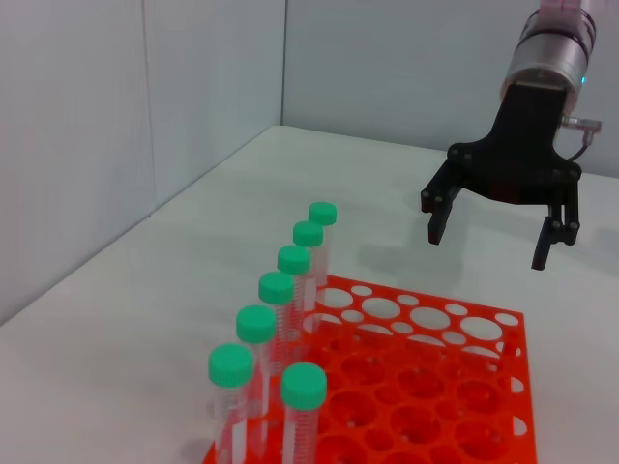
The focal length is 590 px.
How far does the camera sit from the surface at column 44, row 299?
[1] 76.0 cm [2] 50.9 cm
[2]
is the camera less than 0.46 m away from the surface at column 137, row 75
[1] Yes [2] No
[2]
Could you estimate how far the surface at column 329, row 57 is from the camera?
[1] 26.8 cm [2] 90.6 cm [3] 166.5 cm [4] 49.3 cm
[2]
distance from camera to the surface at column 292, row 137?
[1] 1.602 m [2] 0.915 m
[2]
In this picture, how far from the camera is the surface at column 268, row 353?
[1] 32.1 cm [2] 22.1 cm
[1]
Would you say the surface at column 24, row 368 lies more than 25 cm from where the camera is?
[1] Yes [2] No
[1]
